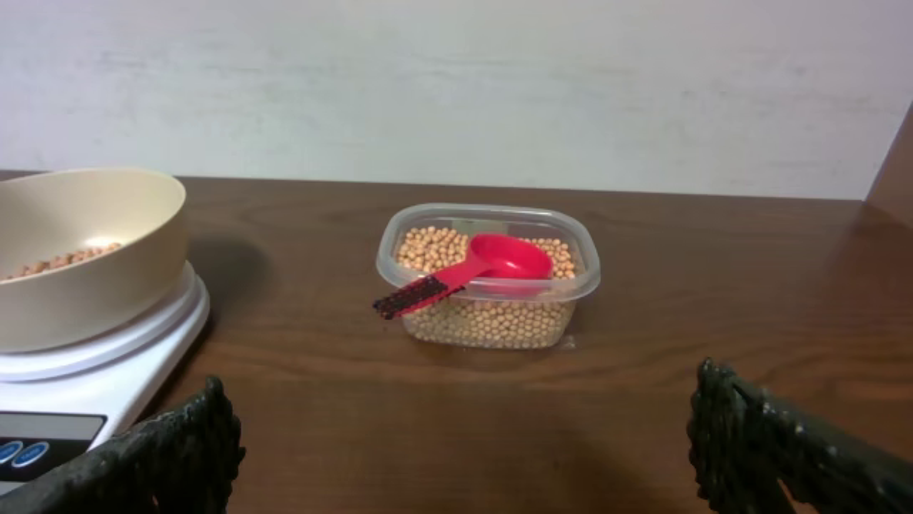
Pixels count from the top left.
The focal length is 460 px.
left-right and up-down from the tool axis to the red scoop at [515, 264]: Right by 0.046 meters, down by 0.081 meters.
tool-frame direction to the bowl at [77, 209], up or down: Down.
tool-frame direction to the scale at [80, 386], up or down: Down.
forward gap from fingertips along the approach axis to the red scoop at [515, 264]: 0.243 meters.
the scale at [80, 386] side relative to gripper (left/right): Left.
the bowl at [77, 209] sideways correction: Left by 0.298 meters.
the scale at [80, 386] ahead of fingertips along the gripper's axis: 0.147 meters.
